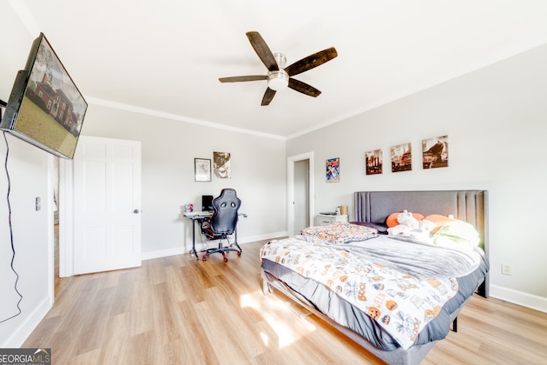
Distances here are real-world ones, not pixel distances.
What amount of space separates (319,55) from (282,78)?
15.6 inches

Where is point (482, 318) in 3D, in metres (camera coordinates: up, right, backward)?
(-1.26, 1.93, -1.90)

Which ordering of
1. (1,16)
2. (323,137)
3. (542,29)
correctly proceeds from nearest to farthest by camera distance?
(1,16)
(542,29)
(323,137)

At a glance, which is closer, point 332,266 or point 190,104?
point 332,266

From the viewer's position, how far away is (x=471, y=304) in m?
2.14

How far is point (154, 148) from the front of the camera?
3.72 m

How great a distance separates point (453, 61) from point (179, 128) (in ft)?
13.9

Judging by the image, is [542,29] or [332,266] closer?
[332,266]

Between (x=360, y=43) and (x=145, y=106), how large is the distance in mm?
3421

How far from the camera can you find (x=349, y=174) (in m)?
3.81

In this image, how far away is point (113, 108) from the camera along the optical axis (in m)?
3.37

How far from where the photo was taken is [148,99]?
10.7 feet

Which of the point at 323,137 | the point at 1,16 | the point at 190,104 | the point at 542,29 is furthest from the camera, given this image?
the point at 323,137

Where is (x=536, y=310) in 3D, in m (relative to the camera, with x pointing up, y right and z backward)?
(-1.25, 2.57, -2.01)

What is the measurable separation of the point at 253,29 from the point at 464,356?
309cm

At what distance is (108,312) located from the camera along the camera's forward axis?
205cm

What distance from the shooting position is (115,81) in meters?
2.74

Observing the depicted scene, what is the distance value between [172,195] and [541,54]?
16.9 ft

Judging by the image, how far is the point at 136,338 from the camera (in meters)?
1.68

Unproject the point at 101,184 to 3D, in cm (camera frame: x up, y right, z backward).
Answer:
(-3, -260, -309)

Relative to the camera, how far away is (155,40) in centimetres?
201

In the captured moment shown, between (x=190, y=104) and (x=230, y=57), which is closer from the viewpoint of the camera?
(x=230, y=57)

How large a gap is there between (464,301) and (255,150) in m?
4.22
